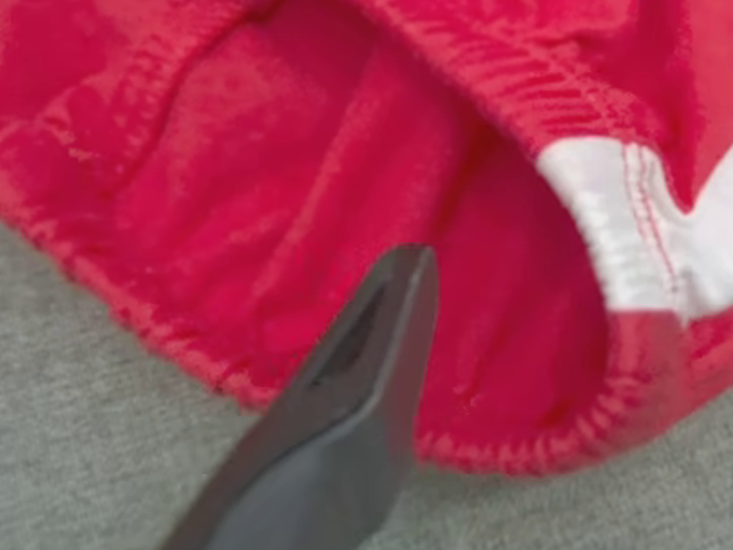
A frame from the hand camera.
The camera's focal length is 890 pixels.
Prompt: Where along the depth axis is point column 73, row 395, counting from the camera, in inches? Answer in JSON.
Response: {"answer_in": 5.0}

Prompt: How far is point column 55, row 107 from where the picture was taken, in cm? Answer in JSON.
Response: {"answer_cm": 12.8}

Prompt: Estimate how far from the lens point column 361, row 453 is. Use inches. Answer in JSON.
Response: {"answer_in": 3.3}

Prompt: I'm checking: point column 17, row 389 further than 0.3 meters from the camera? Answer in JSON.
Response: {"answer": false}

